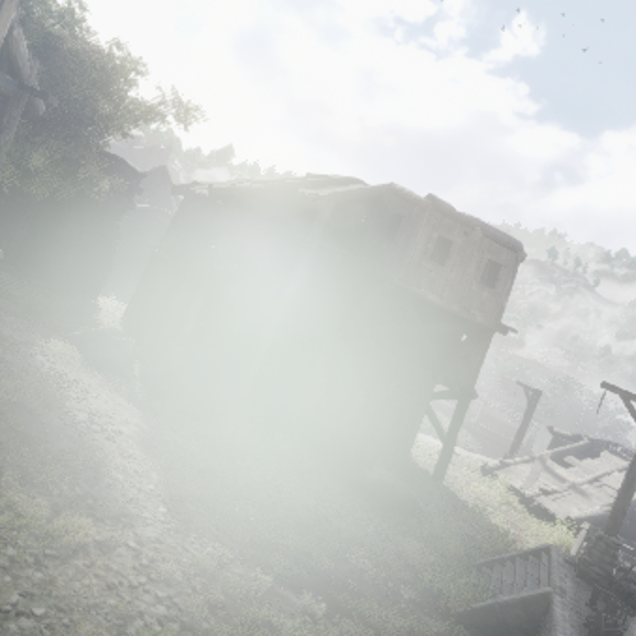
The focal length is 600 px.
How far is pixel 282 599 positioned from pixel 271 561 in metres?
1.03

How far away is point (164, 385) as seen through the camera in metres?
19.8

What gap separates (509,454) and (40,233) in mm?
26560

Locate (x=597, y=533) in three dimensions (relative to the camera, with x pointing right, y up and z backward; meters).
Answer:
(6.86, -5.12, -16.86)

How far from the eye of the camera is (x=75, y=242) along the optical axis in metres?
26.5

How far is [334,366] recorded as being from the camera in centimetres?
2223

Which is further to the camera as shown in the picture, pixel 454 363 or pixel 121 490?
pixel 454 363

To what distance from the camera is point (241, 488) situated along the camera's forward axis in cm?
1666

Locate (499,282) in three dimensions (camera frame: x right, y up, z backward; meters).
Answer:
(6.35, 1.47, -21.99)

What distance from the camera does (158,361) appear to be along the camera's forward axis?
21.8m

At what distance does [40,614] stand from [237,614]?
138 inches

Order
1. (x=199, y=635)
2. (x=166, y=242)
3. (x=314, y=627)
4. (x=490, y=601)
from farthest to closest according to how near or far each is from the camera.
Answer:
(x=166, y=242)
(x=490, y=601)
(x=314, y=627)
(x=199, y=635)

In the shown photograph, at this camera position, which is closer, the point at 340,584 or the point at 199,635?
the point at 199,635

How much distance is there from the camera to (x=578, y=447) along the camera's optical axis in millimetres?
32938

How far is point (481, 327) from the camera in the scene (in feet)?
73.2

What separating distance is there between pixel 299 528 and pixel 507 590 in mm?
5132

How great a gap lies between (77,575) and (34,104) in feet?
26.1

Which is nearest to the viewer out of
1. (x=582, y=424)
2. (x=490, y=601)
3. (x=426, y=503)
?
(x=490, y=601)

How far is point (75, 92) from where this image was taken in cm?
1963

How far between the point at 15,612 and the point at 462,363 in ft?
63.3

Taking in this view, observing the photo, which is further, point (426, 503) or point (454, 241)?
point (426, 503)

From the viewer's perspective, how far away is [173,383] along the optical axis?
2010 cm

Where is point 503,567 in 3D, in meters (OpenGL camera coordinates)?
(4.75, -6.29, -17.71)
